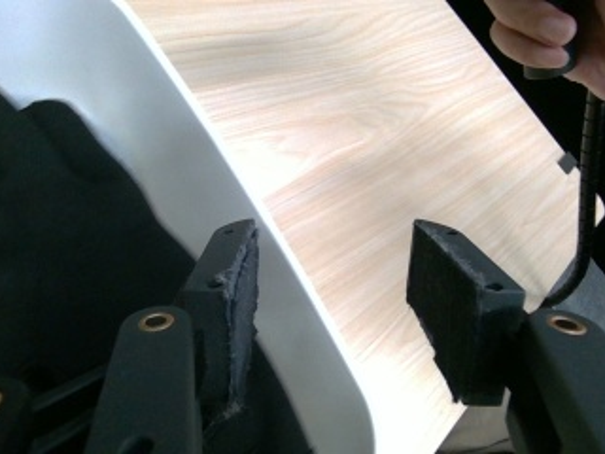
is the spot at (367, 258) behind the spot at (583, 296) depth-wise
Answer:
no
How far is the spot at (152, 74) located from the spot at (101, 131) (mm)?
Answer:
75 millimetres
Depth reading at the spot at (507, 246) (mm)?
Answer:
420 millimetres
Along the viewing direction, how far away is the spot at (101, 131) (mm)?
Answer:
255 millimetres
